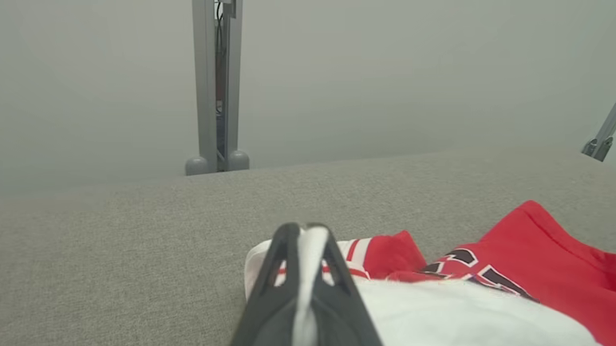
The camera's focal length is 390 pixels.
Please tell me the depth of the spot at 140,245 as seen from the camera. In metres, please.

0.299 metres

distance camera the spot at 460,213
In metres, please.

0.381 metres

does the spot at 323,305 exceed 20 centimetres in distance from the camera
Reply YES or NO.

NO

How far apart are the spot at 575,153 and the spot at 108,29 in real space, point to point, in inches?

27.6 inches

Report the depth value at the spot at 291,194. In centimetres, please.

38.8 centimetres

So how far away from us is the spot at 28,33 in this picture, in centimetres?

51.6 centimetres

